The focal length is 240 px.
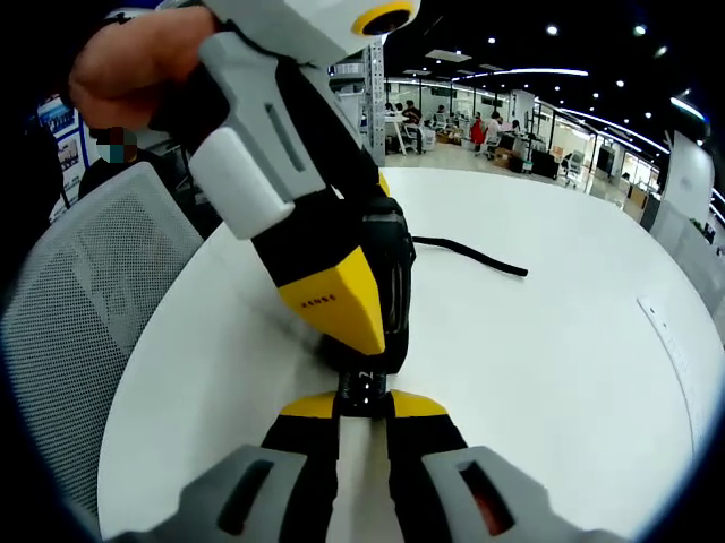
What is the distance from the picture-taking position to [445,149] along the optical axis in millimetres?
4316

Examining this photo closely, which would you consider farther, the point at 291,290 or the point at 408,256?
the point at 408,256

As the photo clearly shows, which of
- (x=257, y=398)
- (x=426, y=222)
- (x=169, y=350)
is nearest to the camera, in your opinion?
(x=257, y=398)

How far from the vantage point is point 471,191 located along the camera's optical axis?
0.369 m

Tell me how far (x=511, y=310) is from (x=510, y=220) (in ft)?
0.604

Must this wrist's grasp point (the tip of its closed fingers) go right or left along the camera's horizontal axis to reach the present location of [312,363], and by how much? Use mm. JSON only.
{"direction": "left", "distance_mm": 39}

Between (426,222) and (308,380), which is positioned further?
(426,222)

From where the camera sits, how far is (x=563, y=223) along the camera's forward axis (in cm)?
29.5

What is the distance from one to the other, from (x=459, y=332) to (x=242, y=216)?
0.488 feet

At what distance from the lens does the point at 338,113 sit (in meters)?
0.112

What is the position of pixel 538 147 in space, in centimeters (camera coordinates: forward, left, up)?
(323.9, -331.9, 255.2)

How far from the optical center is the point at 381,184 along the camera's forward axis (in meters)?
0.152

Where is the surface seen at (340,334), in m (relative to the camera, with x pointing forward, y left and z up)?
(0.090, 0.010, -0.021)

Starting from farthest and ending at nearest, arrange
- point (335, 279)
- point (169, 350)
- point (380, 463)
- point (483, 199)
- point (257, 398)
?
point (483, 199), point (169, 350), point (257, 398), point (380, 463), point (335, 279)

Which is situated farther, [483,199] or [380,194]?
[483,199]

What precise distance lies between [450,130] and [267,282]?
5995 mm

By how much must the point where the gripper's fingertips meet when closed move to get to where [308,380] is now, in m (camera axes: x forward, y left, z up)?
(0.007, 0.039, 0.001)

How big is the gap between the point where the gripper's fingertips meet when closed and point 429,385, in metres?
0.033

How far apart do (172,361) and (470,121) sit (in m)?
6.015

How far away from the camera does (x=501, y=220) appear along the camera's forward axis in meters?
0.287

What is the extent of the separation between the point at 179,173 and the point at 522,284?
154.9 cm

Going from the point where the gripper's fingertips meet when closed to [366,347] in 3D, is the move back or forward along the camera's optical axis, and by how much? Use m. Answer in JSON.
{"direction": "back", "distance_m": 0.030}

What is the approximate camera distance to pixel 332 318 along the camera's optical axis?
0.276ft

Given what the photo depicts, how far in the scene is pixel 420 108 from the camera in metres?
4.583

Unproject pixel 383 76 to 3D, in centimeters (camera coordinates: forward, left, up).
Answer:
(66.4, -6.1, 76.7)

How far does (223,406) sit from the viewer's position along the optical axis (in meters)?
0.114

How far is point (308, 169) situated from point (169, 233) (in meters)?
0.295
